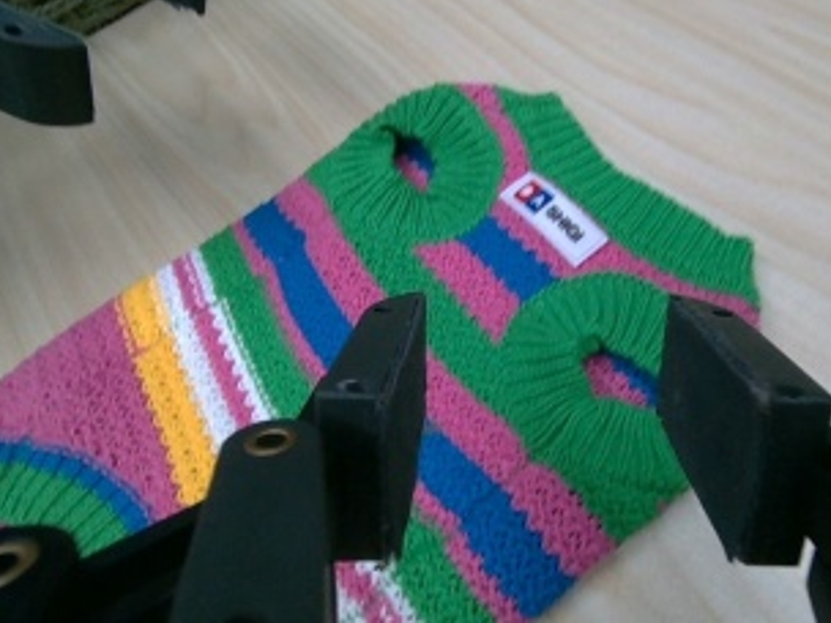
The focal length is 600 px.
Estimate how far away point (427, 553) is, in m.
0.15
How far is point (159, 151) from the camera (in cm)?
25.0
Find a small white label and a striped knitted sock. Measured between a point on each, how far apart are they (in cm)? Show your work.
Small white label: pixel (537, 200), depth ≈ 19.1 cm
Striped knitted sock: pixel (468, 206), depth ≈ 20.0 cm
Gap across the image ≈ 2.2 cm
Depth gap = 20.0 − 19.1 = 0.9 cm
Total distance = √(gap across the image² + depth gap²) = √(2.2² + 0.9²) = 2.4 cm
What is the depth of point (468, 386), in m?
0.17
